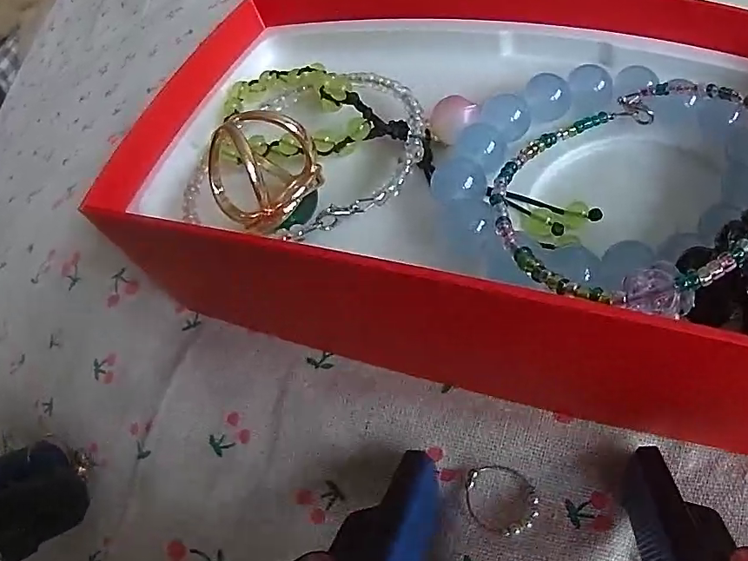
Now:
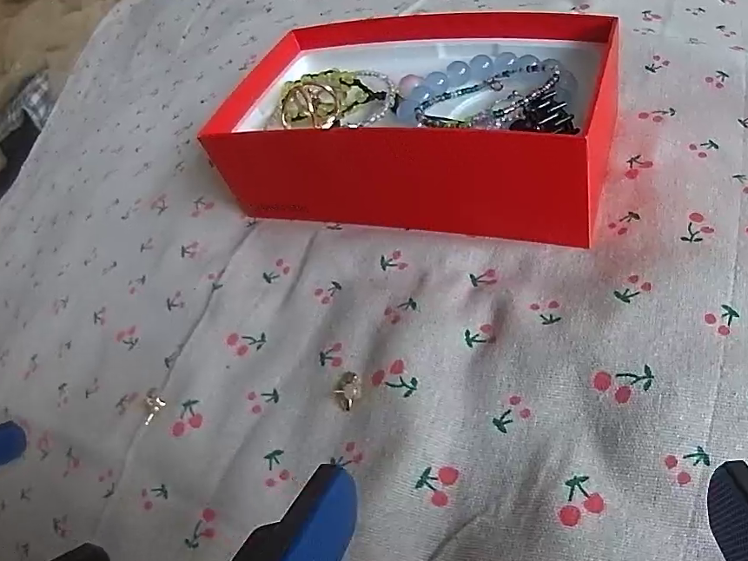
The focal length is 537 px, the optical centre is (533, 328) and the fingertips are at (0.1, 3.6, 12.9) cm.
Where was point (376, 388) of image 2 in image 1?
out of view
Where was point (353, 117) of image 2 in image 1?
[341, 178]
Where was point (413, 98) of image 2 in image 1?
[465, 150]
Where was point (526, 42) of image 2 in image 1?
[664, 49]
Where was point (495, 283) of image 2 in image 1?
[613, 530]
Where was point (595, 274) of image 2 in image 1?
out of view
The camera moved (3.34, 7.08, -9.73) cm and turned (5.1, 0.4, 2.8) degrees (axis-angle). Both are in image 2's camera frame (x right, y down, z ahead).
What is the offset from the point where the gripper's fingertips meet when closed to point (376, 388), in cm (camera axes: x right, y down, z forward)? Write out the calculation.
In image 1: out of view, so can't triangulate
Depth ~ 18.3 cm
Right of the camera ~ -5.6 cm
Down from the camera ~ 2.1 cm
Offset = (right, down, depth) - fingertips = (-5.6, 2.1, 18.3) - (0.1, 3.6, 12.9) = (-5.7, -1.5, 5.4) cm
Between the fingers? no
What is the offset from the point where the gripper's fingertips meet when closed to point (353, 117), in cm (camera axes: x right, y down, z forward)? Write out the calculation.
In image 1: (341, 178)
Lens distortion: too large to triangulate
Depth ~ 22.0 cm
Right of the camera ~ -8.2 cm
Down from the camera ~ -9.5 cm
Offset = (right, down, depth) - fingertips = (-8.2, -9.5, 22.0) - (0.1, 3.6, 12.9) = (-8.3, -13.1, 9.1) cm
Between the fingers? no
